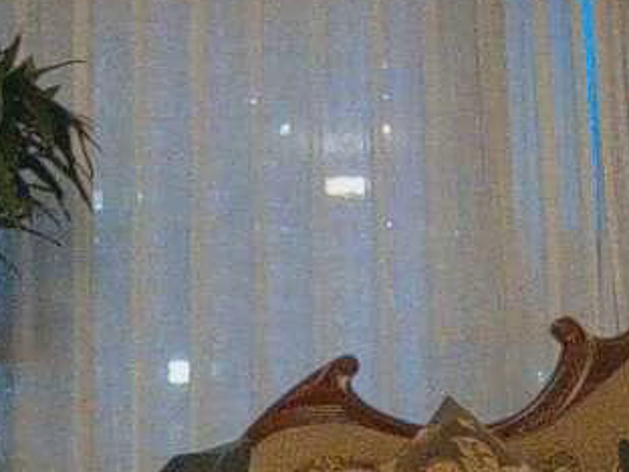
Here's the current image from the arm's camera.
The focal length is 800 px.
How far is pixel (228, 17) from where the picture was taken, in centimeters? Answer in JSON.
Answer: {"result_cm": 271.9}
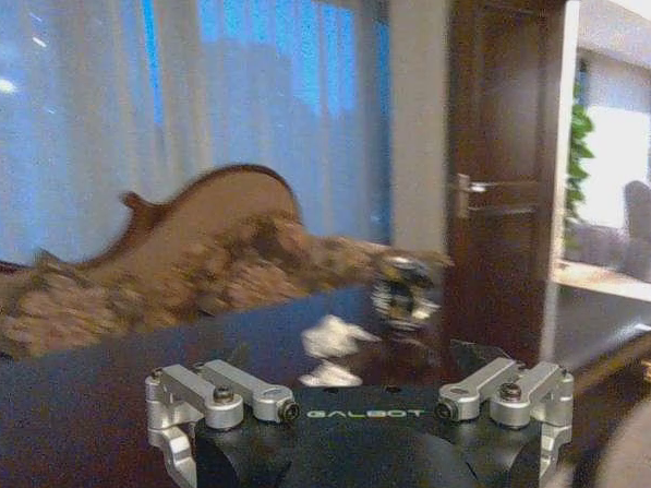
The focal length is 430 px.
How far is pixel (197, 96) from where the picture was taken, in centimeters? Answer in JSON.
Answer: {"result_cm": 256.7}
